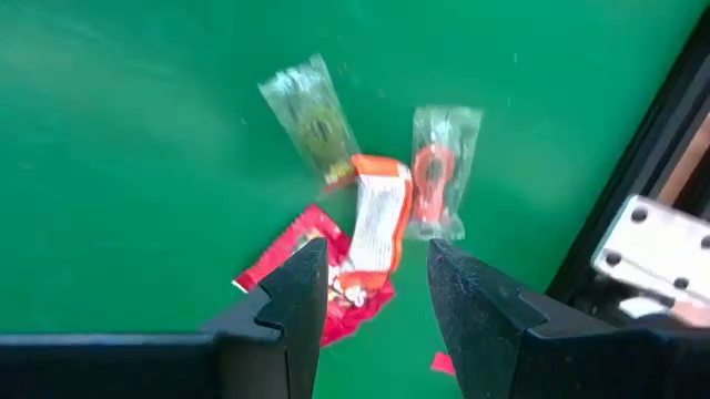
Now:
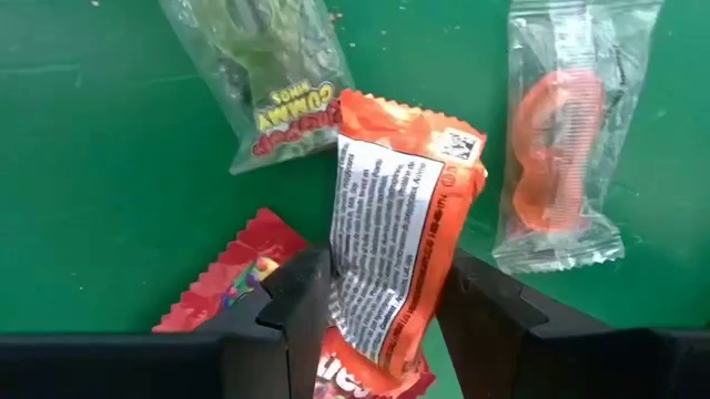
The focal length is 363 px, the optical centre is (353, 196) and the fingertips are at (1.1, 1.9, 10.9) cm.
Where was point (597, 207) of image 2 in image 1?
[454, 210]
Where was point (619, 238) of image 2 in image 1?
[464, 226]
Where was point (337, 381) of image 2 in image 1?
[346, 295]
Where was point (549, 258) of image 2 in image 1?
[429, 234]
